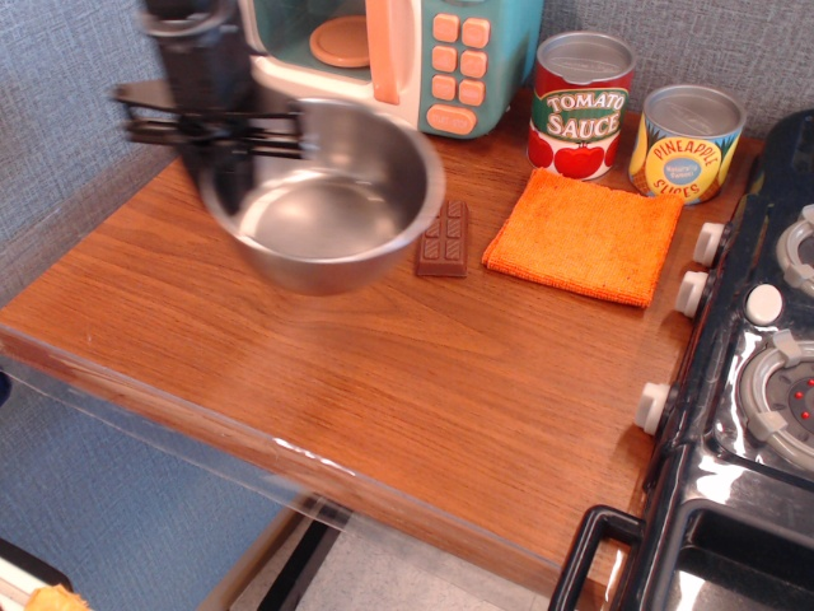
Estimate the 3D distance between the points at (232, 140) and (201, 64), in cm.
4.6
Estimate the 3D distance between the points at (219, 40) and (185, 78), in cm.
2.5
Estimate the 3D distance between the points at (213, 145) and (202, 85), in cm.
4.0
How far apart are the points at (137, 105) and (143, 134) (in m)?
0.020
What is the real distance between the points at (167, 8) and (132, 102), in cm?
6.5
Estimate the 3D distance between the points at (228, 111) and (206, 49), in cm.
3.2
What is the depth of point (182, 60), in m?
0.349
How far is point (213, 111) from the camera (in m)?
0.366
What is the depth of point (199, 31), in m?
0.330
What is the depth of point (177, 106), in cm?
37.4
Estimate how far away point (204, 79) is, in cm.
35.4
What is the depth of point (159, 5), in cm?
33.0
